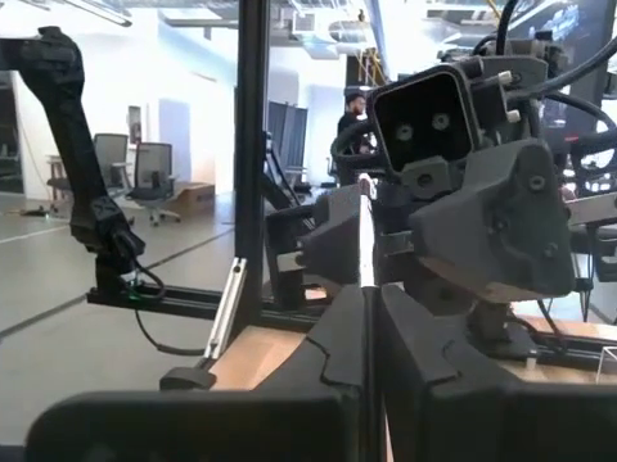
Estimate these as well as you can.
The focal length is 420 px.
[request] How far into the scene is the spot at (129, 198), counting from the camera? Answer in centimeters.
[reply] 445.4 cm
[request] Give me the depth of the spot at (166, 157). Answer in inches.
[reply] 176.4 in
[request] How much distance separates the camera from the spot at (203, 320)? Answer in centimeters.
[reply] 67.0 cm
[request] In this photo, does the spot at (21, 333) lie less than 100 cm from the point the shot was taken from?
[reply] No
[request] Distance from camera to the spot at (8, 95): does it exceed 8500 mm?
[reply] No
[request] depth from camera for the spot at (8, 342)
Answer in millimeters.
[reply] 2211 mm
